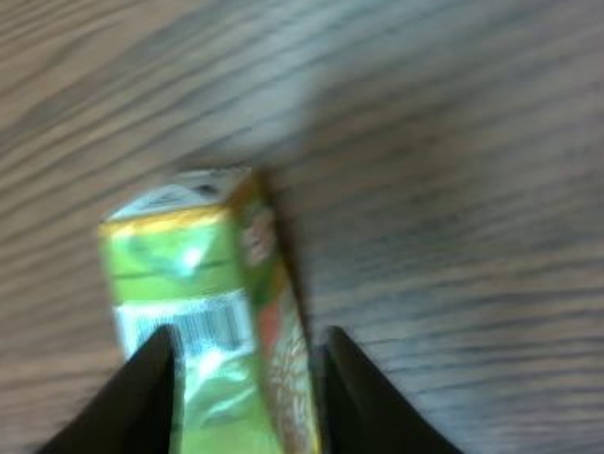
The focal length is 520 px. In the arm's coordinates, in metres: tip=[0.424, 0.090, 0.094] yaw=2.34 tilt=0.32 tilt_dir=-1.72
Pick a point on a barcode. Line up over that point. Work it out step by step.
Barcode: at (210, 320)
Where the gripper would land: (301, 214)
Offset right in the image ~ -0.016 m
Offset up in the image ~ -0.012 m
Image right, in the arm's axes = (cos(yaw), sin(yaw)) = (cos(2.34), sin(2.34)) = (-0.696, 0.718)
Image up, in the arm's axes = (-sin(yaw), cos(yaw)) = (-0.718, -0.696)
Move = offset right * image right + offset up * image up = -0.016 * (-0.696, 0.718) + (-0.012) * (-0.718, -0.696) = (0.020, -0.003) m
Goal = tip + move = (0.424, 0.090) + (0.020, -0.003) = (0.444, 0.087) m
Distance to move = sqrt(0.020**2 + (-0.003)**2) = 0.02022 m
Lined up already (within 0.02 m)? 0.02022 >= 0.02, so no
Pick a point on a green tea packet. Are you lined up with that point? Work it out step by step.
Green tea packet: at (196, 270)
Where the gripper would land: (301, 214)
Offset right in the image ~ -0.021 m
Offset up in the image ~ 0.000 m
Image right, in the arm's axes = (cos(yaw), sin(yaw)) = (cos(2.34), sin(2.34)) = (-0.696, 0.718)
Image up, in the arm's axes = (-sin(yaw), cos(yaw)) = (-0.718, -0.696)
Move = offset right * image right + offset up * image up = -0.021 * (-0.696, 0.718) + 0.000 * (-0.718, -0.696) = (0.015, -0.015) m
Goal = tip + move = (0.424, 0.090) + (0.015, -0.015) = (0.439, 0.075) m
Distance to move = sqrt(0.015**2 + (-0.015)**2) = 0.021 m
Lined up (within 0.02 m)? 0.021 >= 0.02, so no
